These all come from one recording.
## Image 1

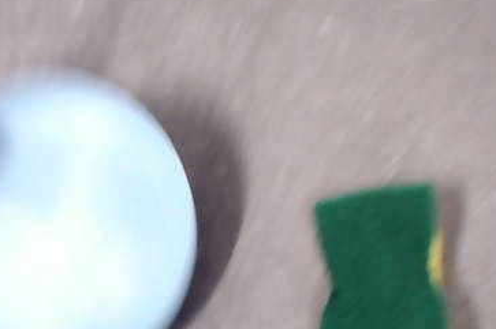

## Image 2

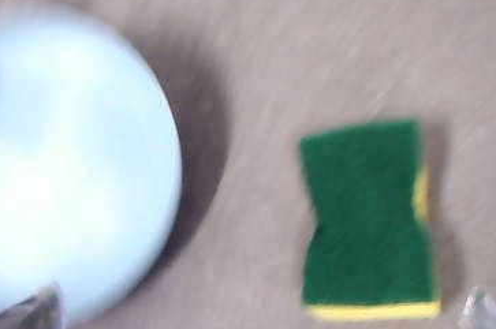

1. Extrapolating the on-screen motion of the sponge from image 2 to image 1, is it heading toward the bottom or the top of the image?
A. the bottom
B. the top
A. the bottom
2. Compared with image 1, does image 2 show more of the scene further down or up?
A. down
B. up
A. down
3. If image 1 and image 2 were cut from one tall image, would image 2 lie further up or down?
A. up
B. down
B. down
